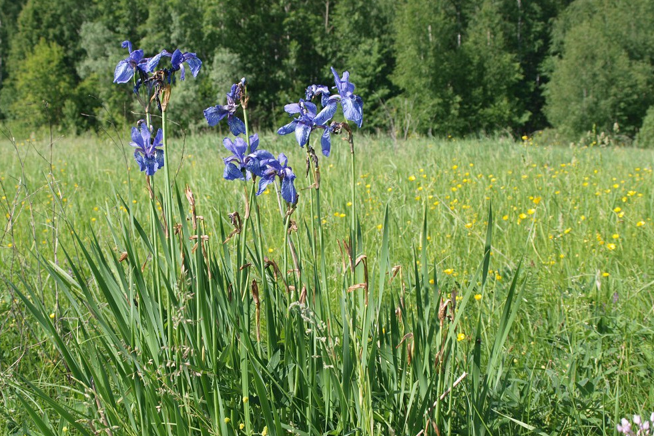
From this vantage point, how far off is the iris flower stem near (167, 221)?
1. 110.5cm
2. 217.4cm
1
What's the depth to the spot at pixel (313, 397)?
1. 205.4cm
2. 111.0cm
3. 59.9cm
2
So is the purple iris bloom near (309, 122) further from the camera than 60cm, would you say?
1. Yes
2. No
1
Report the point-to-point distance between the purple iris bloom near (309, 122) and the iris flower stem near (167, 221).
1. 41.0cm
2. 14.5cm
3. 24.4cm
3
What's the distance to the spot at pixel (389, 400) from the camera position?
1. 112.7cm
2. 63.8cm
1
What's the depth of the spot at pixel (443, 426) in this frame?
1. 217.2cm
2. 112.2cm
2
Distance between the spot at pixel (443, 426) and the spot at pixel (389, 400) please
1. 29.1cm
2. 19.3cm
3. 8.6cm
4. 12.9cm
3
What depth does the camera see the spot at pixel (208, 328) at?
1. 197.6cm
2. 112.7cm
2
